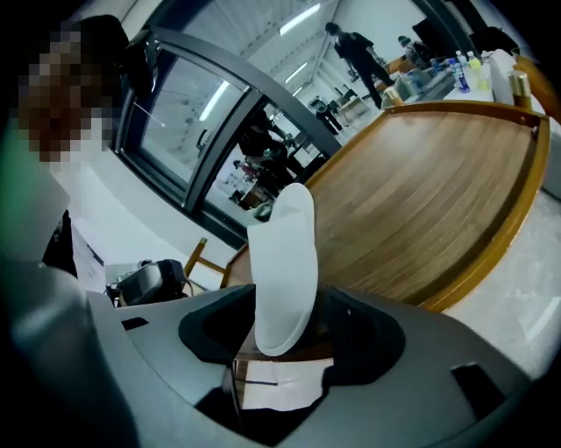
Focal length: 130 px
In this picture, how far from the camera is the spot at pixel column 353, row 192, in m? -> ~0.166 metres
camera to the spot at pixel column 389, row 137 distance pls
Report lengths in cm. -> ~15.9 centimetres
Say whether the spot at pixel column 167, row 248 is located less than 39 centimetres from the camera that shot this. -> No
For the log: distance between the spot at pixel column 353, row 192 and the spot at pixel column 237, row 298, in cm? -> ~17.6 centimetres
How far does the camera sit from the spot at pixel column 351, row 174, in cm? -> ~19.2 centimetres
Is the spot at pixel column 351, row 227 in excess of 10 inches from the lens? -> No
